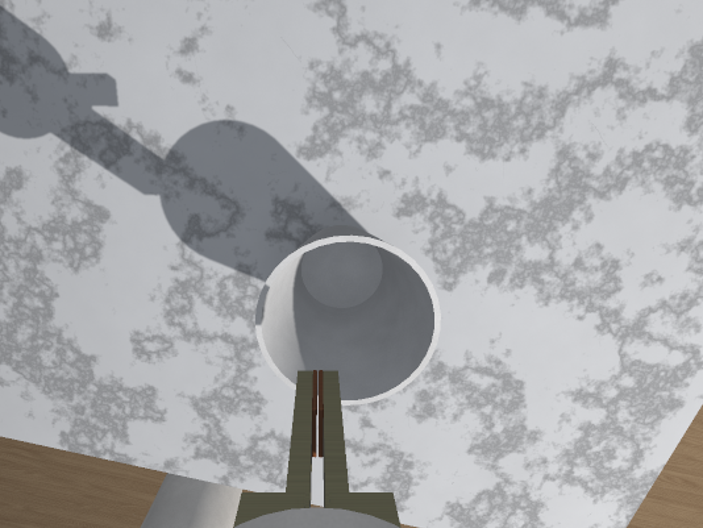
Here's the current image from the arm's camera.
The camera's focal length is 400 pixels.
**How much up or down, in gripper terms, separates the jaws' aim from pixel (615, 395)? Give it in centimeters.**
Down by 8.6 centimeters.

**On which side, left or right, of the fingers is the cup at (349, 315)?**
Right.

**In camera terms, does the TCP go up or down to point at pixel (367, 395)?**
Down.

